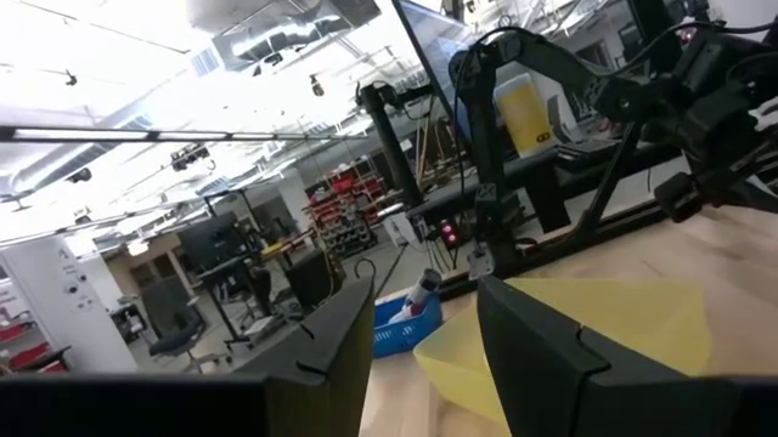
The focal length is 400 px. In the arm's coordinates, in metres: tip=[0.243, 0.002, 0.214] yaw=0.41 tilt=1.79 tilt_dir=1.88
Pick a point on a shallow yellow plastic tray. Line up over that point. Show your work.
Shallow yellow plastic tray: at (647, 313)
Spot straight below the gripper: below the picture
Offset right in the picture ~ 0.180 m
Offset up in the picture ~ 0.287 m
Picture right, in the arm's axes = (cos(yaw), sin(yaw)) = (cos(0.41), sin(0.41)) = (0.917, 0.399)
Picture up, in the arm's axes = (-sin(yaw), cos(yaw)) = (-0.399, 0.917)
Move = offset right * picture right + offset up * picture up = 0.180 * (0.917, 0.399) + 0.287 * (-0.399, 0.917) = (0.051, 0.335) m
Target = tip + move = (0.243, 0.002) + (0.051, 0.335) = (0.294, 0.337) m
Length of the move = sqrt(0.051**2 + 0.335**2) = 0.339 m
Lined up before the move (within 0.02 m)? 0.339 >= 0.02, so no
